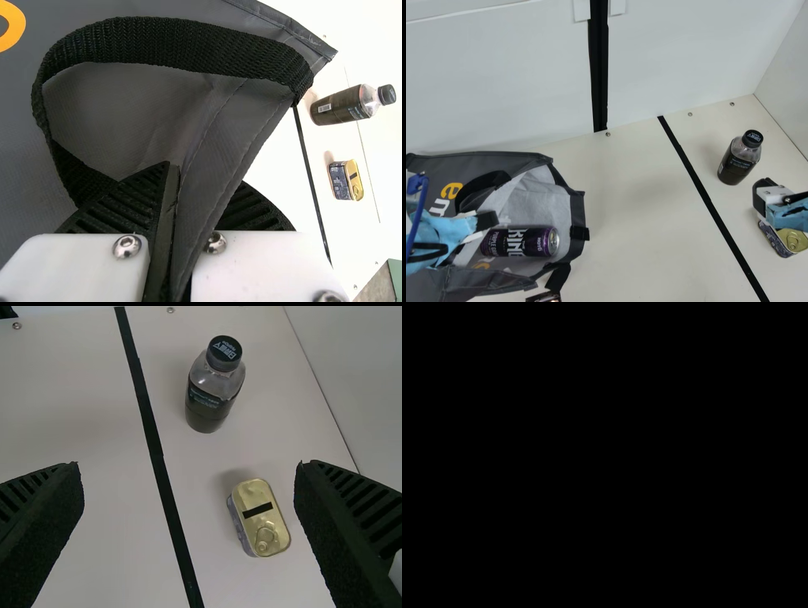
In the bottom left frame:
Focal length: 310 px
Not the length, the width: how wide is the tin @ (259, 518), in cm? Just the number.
6
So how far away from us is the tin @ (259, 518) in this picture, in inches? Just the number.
16
